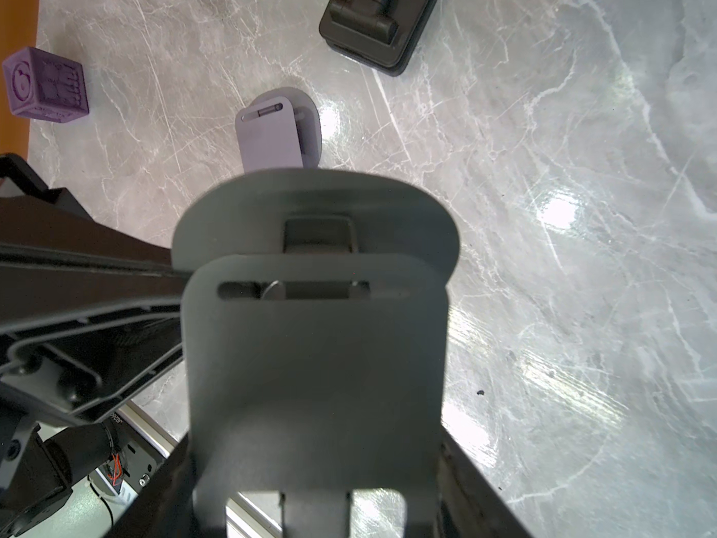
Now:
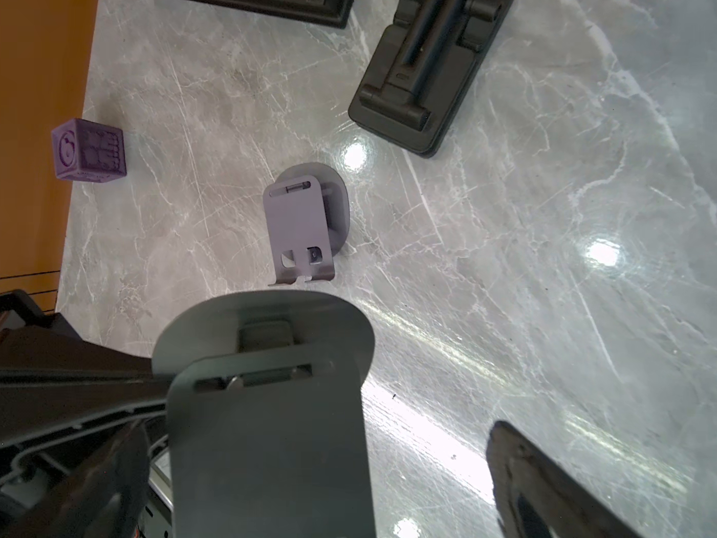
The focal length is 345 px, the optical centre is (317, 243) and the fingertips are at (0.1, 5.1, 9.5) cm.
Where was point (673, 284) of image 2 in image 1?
[610, 181]
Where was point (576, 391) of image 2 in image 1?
[526, 286]
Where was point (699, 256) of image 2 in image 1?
[632, 153]
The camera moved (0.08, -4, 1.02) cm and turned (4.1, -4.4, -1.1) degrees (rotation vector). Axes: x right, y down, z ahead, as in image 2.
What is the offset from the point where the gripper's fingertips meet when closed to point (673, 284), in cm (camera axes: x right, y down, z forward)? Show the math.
Match in image 1: (610, 181)
Lens distortion: small, but non-square pixels can throw off triangulation
Estimated depth ≈ 19.7 cm
Right of the camera ≈ 20.4 cm
Down from the camera ≈ 2.2 cm
Offset = (right, down, depth) − fingertips = (20.4, 2.2, 19.7) − (0.1, 5.1, 9.5) = (20.3, -2.9, 10.2) cm
Would the fingertips close on that exact spot? no
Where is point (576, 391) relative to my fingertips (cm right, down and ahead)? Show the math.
Match in image 1: (526, 286)
Lens distortion: small, but non-square pixels can throw off triangulation
Estimated depth ≈ 22.2 cm
Right of the camera ≈ 16.7 cm
Down from the camera ≈ 8.9 cm
Offset = (right, down, depth) − fingertips = (16.7, 8.9, 22.2) − (0.1, 5.1, 9.5) = (16.6, 3.8, 12.7) cm
Would the fingertips close on that exact spot? no
